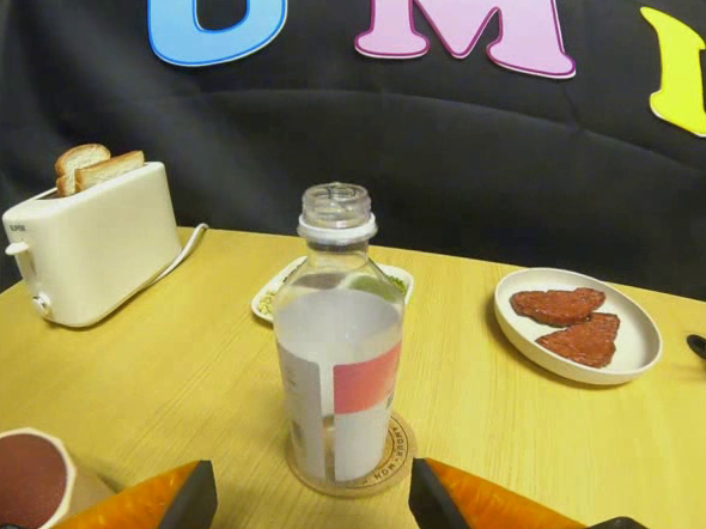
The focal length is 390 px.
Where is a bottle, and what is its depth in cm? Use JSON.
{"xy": [339, 342], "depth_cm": 15.1}
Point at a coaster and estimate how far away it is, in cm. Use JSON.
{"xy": [394, 462], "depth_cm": 23.3}
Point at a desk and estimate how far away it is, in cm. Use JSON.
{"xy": [212, 366], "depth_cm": 34.2}
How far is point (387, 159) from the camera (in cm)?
56.3
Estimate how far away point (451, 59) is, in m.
0.434
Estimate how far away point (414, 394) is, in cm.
29.5
